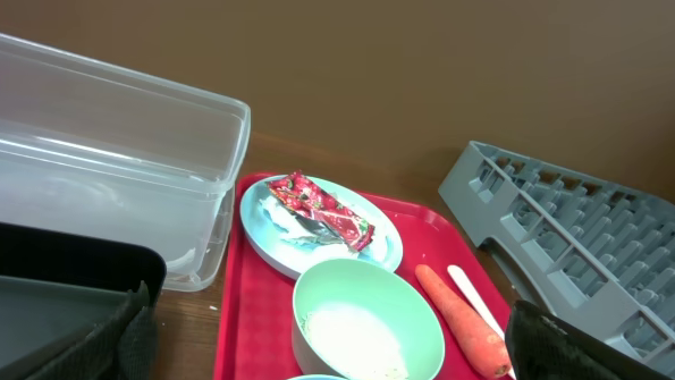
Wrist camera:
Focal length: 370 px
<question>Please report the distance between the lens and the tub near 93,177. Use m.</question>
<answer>~0.227 m</answer>
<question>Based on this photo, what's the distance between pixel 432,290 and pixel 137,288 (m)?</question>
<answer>~0.267 m</answer>
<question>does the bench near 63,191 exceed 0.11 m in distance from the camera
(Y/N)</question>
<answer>Not visible</answer>
